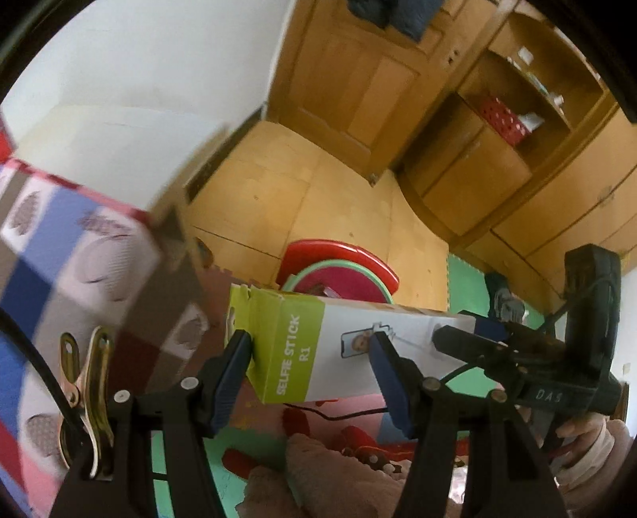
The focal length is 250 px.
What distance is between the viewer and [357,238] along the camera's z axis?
46.65 inches

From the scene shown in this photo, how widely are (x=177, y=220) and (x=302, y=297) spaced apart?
233 mm

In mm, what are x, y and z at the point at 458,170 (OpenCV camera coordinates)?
(772, -526, 1007)

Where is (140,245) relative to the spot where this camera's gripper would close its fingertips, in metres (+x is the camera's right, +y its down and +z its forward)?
(-0.124, -0.055, 0.018)

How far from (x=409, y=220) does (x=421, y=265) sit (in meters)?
0.293

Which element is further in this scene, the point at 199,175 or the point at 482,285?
the point at 482,285

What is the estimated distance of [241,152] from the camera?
1227mm

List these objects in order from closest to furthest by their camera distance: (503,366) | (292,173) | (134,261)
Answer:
1. (503,366)
2. (134,261)
3. (292,173)

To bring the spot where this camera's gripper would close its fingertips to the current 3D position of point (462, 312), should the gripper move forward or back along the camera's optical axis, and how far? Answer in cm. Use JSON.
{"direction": "forward", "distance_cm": 6.1}

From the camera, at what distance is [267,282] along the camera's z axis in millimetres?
964

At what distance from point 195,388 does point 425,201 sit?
148.3 centimetres

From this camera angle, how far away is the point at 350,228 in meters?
1.199

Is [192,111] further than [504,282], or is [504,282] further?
[504,282]

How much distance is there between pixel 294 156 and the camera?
4.318ft

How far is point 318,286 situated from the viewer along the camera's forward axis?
0.566m

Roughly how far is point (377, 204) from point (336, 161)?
0.374 meters

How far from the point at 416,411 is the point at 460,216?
56.61 inches

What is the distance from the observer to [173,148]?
0.600 feet

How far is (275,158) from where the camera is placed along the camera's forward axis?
4.172 feet

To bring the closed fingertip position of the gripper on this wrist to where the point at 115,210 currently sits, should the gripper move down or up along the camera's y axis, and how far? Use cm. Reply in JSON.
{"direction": "up", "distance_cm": 8.2}

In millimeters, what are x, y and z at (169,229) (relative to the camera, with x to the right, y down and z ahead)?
(-168, -52, 259)

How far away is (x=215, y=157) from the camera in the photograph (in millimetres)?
1049

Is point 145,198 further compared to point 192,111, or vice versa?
point 192,111

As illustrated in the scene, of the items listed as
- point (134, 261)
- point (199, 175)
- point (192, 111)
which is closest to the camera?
point (134, 261)

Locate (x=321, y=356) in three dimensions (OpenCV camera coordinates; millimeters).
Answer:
(7, 41, 113)

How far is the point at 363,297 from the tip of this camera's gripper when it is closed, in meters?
0.448

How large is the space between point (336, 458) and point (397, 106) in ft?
4.643
